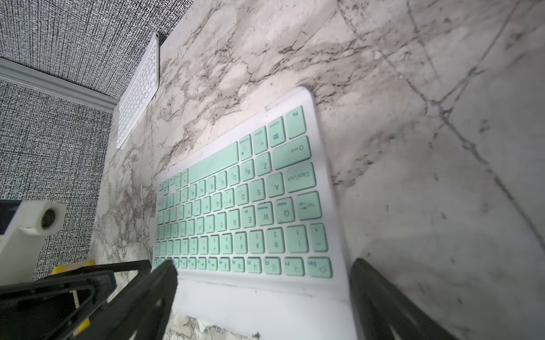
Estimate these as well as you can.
Input: How far do you reckon point <130, 176> is from point <118, 140>? Answer in mm. Return JSON.
Output: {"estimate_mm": 152}
Input: How far do you reckon point <239, 197> is from point <266, 232>? Answer in mm. Return JSON.
Output: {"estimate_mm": 36}
Input: How far do you reckon point <117, 306> is from point <467, 291>? Answer in mm. Return JSON.
Output: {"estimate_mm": 122}
